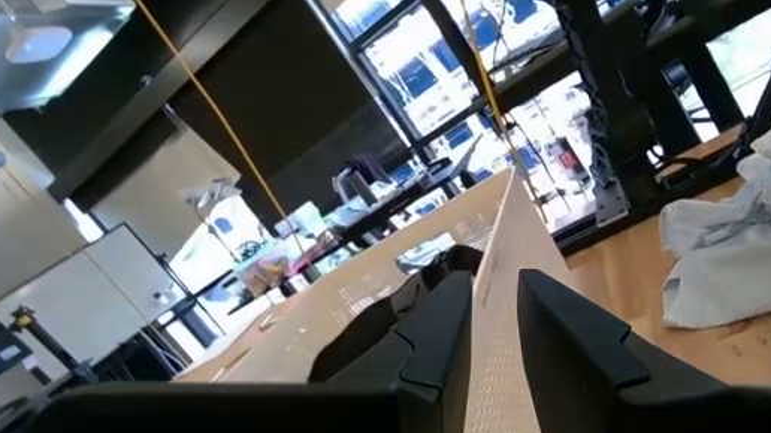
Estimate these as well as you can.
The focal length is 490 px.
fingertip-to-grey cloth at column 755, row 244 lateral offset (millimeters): right by 256
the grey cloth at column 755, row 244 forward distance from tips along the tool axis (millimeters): 289
